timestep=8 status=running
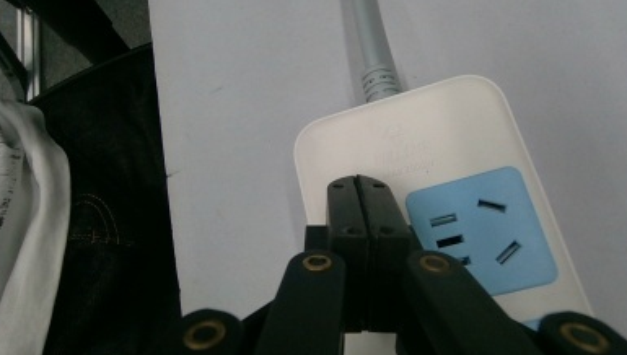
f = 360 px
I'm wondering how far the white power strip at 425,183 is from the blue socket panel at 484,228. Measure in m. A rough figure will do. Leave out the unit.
0.02

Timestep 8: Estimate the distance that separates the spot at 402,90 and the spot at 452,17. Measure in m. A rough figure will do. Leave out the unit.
0.04

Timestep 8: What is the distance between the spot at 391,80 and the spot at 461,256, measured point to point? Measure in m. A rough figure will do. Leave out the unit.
0.07

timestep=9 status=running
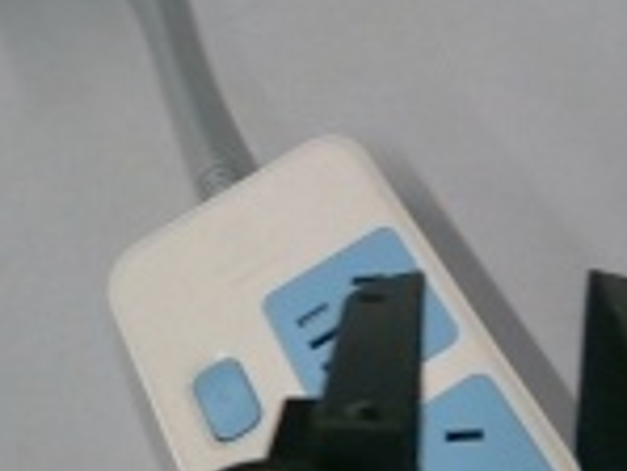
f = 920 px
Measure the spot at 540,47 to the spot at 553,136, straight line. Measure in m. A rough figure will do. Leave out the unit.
0.03

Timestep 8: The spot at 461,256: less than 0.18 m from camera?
yes

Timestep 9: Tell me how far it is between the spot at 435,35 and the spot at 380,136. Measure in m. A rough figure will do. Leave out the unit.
0.04

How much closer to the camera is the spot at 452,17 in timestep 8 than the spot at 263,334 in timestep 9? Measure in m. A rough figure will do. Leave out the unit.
0.05

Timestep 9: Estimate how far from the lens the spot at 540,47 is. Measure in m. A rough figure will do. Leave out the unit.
0.25

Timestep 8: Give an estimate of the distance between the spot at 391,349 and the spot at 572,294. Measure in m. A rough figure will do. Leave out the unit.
0.05

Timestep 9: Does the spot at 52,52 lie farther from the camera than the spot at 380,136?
yes

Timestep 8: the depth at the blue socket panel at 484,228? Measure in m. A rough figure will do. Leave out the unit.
0.10

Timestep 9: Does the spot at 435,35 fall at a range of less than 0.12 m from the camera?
no

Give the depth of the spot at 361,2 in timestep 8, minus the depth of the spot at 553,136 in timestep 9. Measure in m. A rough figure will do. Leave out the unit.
-0.08

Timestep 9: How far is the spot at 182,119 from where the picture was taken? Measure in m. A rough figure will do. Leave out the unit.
0.28

